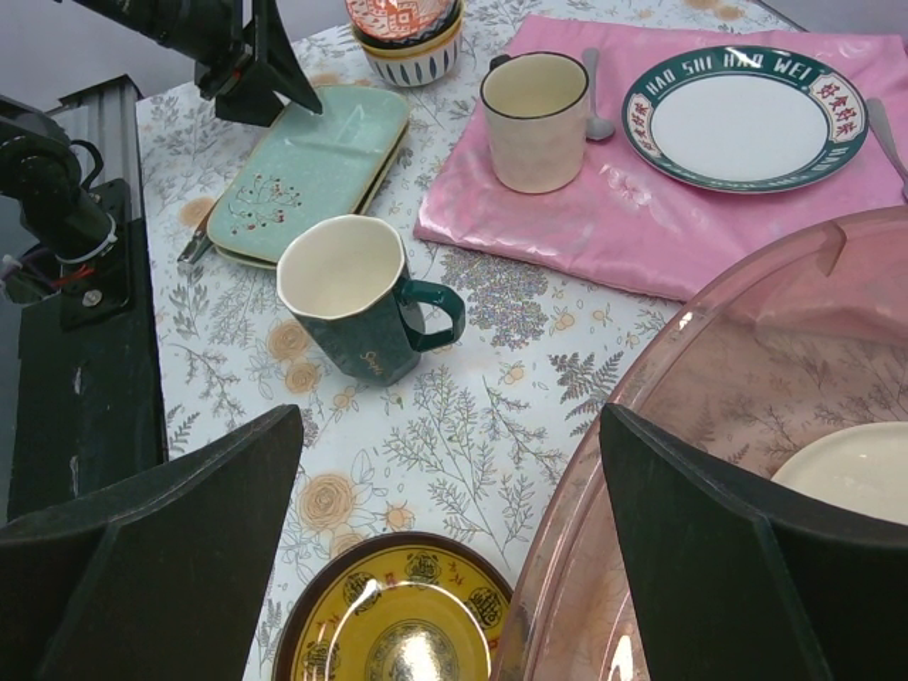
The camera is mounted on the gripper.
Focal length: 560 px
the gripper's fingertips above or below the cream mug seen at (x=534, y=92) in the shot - below
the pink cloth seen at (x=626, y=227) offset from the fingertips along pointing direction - 284 mm
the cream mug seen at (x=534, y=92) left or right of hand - right
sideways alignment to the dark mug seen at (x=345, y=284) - left by 68 mm
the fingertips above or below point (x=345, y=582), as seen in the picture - above
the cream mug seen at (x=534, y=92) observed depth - 486 mm
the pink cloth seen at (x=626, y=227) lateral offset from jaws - right by 140 mm
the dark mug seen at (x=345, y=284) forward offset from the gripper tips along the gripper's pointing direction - 173 mm
